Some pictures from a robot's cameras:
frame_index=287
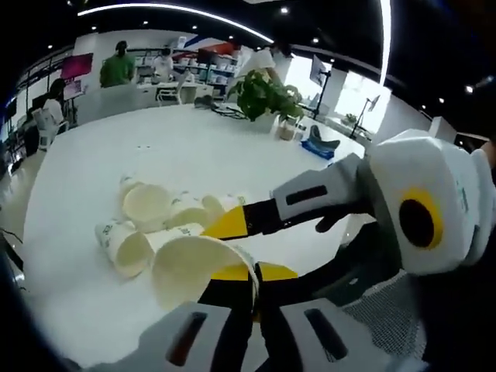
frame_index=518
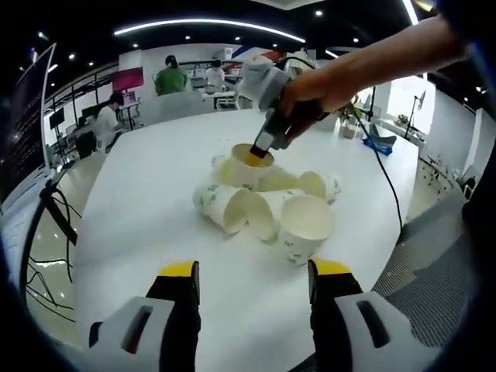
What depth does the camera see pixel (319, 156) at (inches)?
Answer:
The image puts pixel (319, 156) at a depth of 20.4 inches.
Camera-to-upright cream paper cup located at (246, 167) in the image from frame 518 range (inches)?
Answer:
Looking through the camera, the upright cream paper cup located at (246, 167) in the image from frame 518 is about 9.8 inches away.
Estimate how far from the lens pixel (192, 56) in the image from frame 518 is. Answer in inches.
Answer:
The range from the camera to pixel (192, 56) in the image from frame 518 is 128.1 inches.
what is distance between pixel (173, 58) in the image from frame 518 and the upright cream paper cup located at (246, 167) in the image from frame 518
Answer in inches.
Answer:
The real-world distance between pixel (173, 58) in the image from frame 518 and the upright cream paper cup located at (246, 167) in the image from frame 518 is approximately 91.0 inches.
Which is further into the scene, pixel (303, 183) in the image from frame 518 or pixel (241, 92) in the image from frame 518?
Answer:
Comparing how far pixel (303, 183) in the image from frame 518 and pixel (241, 92) in the image from frame 518 are from the camera, the farther is pixel (303, 183) in the image from frame 518.
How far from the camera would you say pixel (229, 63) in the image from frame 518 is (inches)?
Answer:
The camera is separated from pixel (229, 63) in the image from frame 518 by 155.9 inches.
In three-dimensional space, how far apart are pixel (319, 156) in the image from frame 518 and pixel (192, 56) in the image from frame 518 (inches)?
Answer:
The actual distance between pixel (319, 156) in the image from frame 518 and pixel (192, 56) in the image from frame 518 is close to 189.4 inches.
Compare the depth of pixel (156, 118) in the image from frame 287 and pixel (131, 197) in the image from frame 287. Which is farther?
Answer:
Comparing pixel (156, 118) in the image from frame 287 with pixel (131, 197) in the image from frame 287, the object at greater depth is pixel (156, 118) in the image from frame 287.
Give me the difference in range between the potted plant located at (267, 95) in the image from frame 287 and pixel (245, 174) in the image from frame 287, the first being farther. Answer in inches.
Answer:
The difference in camera distance, the potted plant located at (267, 95) in the image from frame 287 minus pixel (245, 174) in the image from frame 287, is 8.9 inches.
